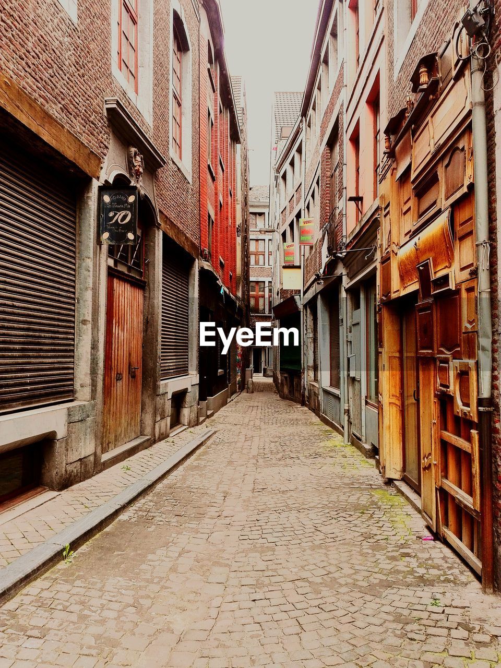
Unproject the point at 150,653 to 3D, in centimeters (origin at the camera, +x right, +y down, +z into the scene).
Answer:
(-57, 184, 279)

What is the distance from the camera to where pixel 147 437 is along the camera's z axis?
880cm

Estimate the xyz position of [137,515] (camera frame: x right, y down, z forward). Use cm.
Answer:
(-122, 197, 525)

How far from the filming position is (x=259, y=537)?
4.73 metres

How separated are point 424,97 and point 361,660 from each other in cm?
475

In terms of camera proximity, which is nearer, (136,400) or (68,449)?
(68,449)

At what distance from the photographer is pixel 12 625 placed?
2.99 metres

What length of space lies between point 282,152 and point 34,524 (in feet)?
79.7

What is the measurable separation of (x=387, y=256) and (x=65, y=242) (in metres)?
4.20

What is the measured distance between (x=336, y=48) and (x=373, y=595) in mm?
14200

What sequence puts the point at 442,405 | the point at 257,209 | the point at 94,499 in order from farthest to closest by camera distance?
the point at 257,209 → the point at 94,499 → the point at 442,405

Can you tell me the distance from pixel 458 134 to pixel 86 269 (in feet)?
15.1

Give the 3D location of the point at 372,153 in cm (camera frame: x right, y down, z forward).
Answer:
(223, -330, 891)

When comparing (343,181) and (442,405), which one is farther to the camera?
(343,181)

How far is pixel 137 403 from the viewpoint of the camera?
873cm

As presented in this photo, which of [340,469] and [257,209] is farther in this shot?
[257,209]

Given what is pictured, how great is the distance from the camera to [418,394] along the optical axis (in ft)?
18.7

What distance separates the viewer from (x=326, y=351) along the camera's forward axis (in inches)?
558

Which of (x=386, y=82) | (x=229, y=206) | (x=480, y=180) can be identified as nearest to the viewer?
(x=480, y=180)

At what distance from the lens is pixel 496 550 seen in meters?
3.42

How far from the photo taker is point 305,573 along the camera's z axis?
3.90 metres

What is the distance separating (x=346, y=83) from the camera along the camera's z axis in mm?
11141

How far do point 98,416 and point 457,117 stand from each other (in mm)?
5421
